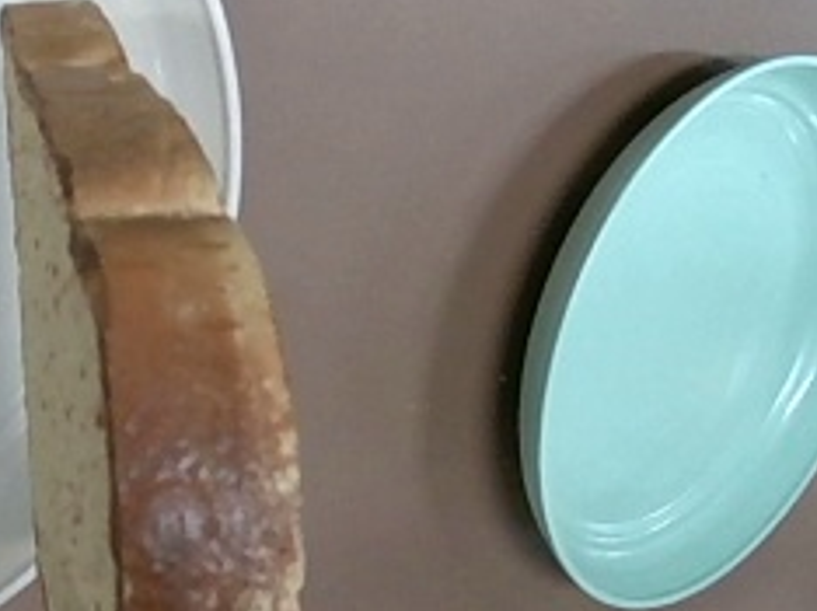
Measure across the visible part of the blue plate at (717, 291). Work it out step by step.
Actual size ≈ 19.4 cm
Edges: (598, 598), (815, 57)
Size in the image = sqrt((815 - 598)^2 + (598 - 57)^2) = 583 px
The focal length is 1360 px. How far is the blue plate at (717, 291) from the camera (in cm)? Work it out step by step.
Distance = focal length * actual size / size in the image = 1360 * 19.4 / 583 = 45.3 cm
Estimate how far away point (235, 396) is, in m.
0.128
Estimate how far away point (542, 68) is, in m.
0.395
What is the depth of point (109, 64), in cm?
19.7
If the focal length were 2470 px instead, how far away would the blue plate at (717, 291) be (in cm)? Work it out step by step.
Distance = focal length * actual size / size in the image = 2470 * 19.4 / 583 = 82.2 cm
